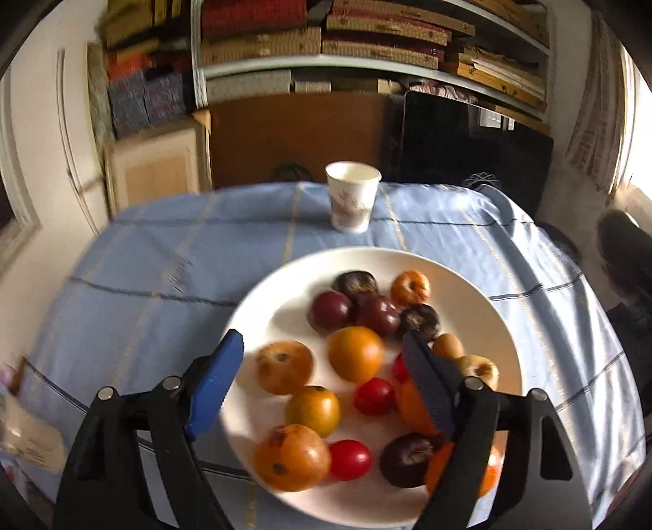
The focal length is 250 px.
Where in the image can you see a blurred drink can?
(24, 440)

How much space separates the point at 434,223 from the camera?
0.382m

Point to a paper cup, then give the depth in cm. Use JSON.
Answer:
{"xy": [352, 201], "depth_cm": 31.6}

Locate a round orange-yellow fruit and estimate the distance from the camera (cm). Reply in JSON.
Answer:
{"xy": [355, 354], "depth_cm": 16.4}

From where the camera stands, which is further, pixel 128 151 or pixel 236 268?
pixel 128 151

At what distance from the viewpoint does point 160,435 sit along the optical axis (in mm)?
47

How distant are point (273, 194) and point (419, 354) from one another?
0.394 meters

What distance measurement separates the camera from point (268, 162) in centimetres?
106.8

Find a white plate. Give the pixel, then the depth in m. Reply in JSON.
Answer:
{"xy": [281, 301], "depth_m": 0.230}

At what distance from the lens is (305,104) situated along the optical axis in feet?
3.014

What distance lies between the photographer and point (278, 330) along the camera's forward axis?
21.8cm

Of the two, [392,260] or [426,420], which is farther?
[392,260]

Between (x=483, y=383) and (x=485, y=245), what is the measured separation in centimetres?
35.5

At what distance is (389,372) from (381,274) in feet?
0.355

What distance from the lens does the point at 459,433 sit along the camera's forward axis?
2.07 inches

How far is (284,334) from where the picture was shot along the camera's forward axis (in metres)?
0.219

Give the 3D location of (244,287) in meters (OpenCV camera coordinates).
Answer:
(-0.088, 0.021, 0.274)

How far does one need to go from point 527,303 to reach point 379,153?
99.5cm

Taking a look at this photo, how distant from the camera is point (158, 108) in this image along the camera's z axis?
888 mm

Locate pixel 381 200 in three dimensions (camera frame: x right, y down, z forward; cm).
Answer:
(10.1, -11.7, 41.1)

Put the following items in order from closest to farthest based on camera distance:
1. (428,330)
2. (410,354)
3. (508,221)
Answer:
(410,354) < (428,330) < (508,221)
